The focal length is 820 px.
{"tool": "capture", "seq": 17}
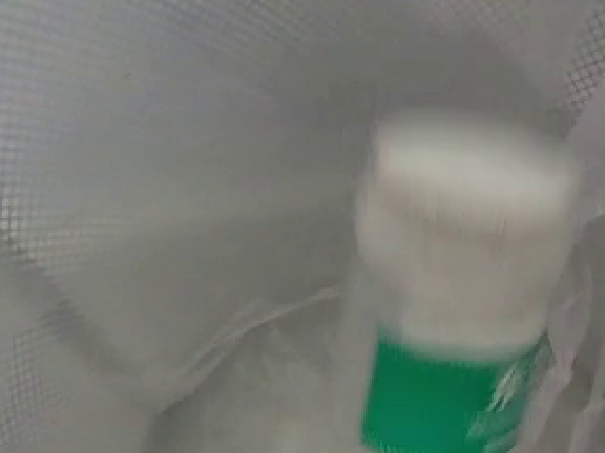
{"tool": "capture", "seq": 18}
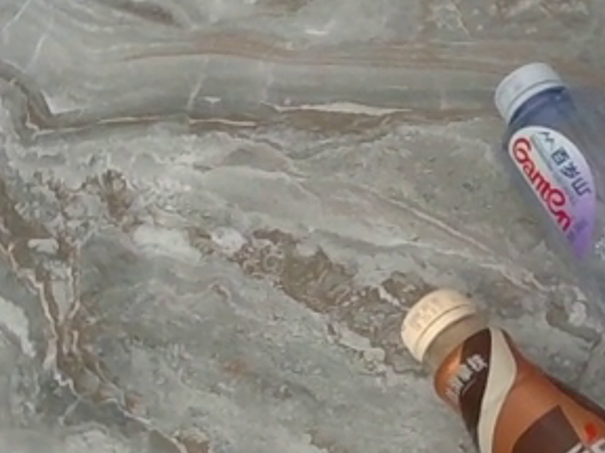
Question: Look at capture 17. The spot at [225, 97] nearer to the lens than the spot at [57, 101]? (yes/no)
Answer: no

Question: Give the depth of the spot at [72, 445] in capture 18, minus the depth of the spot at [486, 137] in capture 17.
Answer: 12.0cm

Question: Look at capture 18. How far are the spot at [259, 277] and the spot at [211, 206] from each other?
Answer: 4.9cm

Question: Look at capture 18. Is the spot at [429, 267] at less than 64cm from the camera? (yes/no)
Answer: yes

